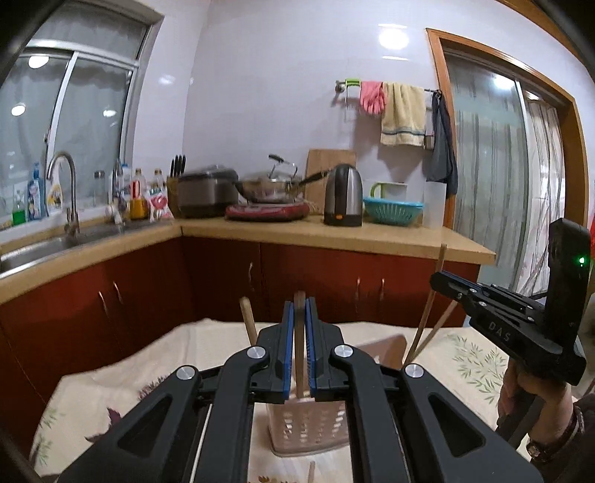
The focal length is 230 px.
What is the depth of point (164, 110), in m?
1.124
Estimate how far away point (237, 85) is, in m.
1.168
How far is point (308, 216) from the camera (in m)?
1.048
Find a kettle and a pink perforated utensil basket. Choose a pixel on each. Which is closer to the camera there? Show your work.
Kettle: at (344, 201), depth ≈ 77.6 cm
Pink perforated utensil basket: at (302, 426), depth ≈ 19.0 cm
Compare the depths: 19.0 < 77.6
Closer: pink perforated utensil basket
